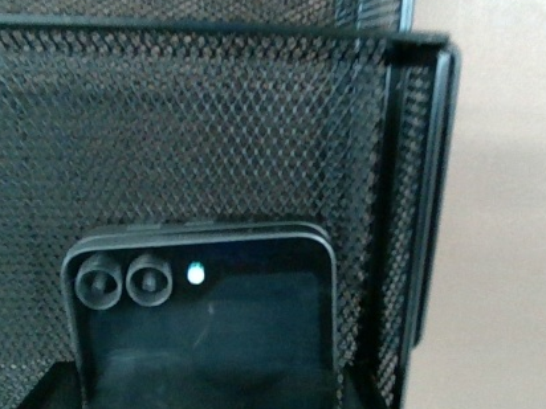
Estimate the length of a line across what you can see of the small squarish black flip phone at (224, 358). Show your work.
Real span ≈ 7.0 cm
Edges: (78, 363), (333, 355)
Span in pixels = √((333 - 78)² + (363 - 355)²) = 255 px
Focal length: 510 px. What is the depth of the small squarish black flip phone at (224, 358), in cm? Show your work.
Distance = focal length × real span / span in pixels = 510 × 7.0 / 255 = 14.0 cm
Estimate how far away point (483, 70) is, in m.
0.258
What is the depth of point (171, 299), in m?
0.136
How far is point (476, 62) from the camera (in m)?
0.257
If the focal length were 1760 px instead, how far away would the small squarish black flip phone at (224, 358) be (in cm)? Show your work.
Distance = focal length × real span / span in pixels = 1760 × 7.0 / 255 = 48.3 cm
